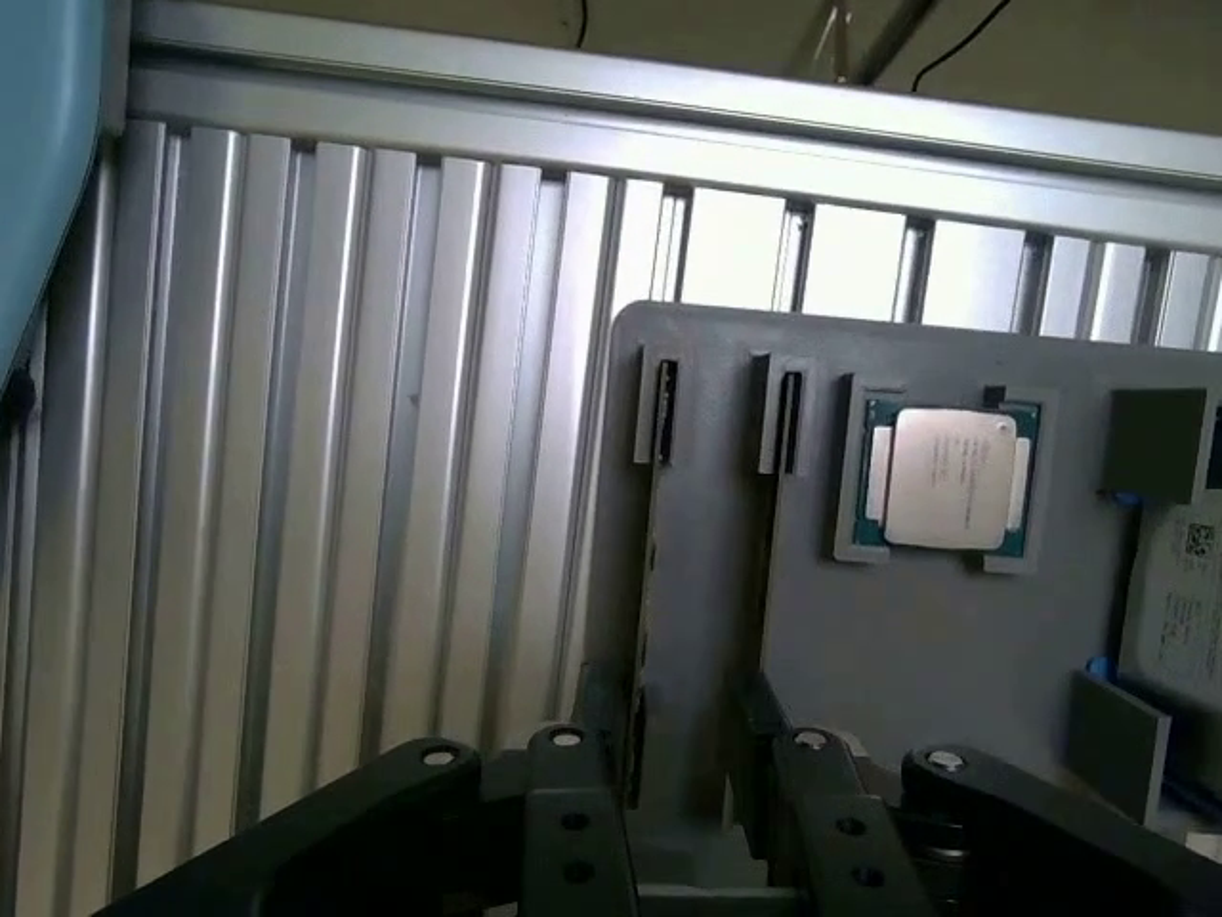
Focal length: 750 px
Question: Let's figure out how wide the processor chip at (951, 486) is.
Answer: 1.5 inches or so.

Question: Compute the depth of the processor chip at (951, 486) in camera coordinates.
Answer: Approximately 8.9 inches.

Question: Work out how far the grey parts holder at (923, 648) is from the camera's viewpoint.
Answer: Roughly 9.6 inches.

Question: Tell me the distance between the grey parts holder at (923, 648) and the processor chip at (951, 486).
Answer: About 2.2 inches apart.

